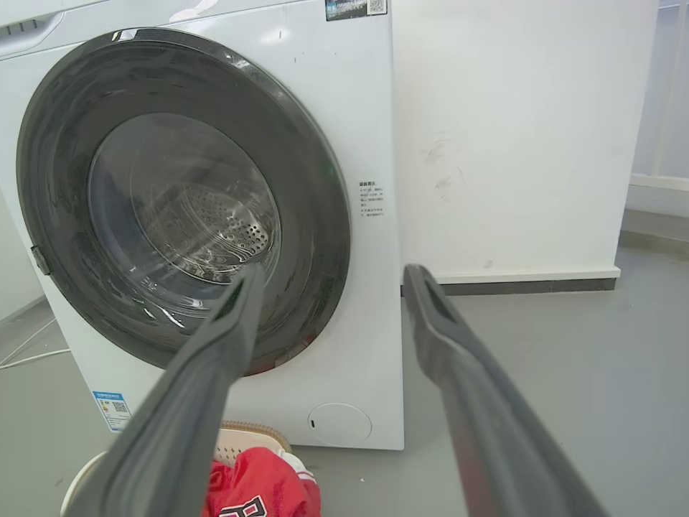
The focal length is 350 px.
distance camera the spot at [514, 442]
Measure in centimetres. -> 6.2 centimetres
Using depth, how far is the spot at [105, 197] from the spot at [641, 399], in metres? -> 1.079 metres
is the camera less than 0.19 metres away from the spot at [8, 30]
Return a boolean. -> False
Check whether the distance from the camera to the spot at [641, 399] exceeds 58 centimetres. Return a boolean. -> True
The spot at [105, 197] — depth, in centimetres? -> 52.6 centimetres
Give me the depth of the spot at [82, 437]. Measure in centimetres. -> 76.0 centimetres
